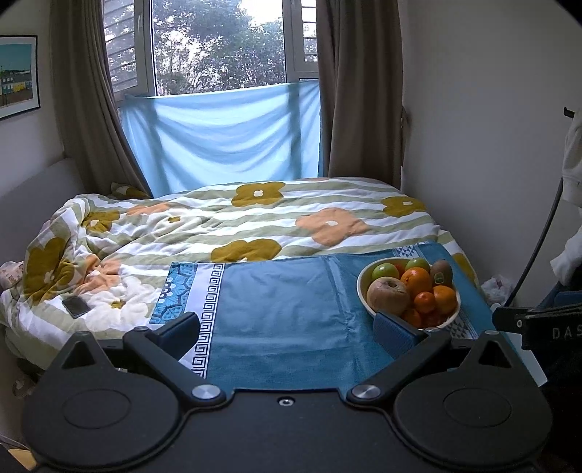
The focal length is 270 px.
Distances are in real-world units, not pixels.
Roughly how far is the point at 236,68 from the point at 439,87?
3.884ft

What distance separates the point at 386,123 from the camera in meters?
1.471

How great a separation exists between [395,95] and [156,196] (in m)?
1.719

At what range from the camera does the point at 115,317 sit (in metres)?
0.692

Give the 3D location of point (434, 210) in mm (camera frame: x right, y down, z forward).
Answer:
(800, -225, 1305)

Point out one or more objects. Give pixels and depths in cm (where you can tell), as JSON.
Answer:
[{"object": "phone", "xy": [75, 306], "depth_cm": 72.5}, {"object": "cloth", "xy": [284, 313], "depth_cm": 47.2}, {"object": "flowered quilt", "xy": [236, 222], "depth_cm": 116.3}, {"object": "bowl", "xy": [364, 291]}]

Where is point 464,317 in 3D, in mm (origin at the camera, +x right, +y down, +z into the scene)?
(332, 121, 418)

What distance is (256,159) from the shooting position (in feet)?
5.597

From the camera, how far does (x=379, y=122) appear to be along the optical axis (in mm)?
1476

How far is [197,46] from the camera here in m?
1.260

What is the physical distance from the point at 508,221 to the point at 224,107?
1636 mm

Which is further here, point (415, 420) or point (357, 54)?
point (357, 54)

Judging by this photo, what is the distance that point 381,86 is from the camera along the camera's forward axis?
1330 mm

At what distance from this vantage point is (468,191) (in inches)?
39.55

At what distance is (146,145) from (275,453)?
1.918 m

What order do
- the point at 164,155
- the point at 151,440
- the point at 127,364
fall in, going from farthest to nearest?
1. the point at 164,155
2. the point at 127,364
3. the point at 151,440

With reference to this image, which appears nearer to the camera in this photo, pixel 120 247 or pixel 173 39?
pixel 120 247

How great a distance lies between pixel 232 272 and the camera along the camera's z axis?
1.890ft
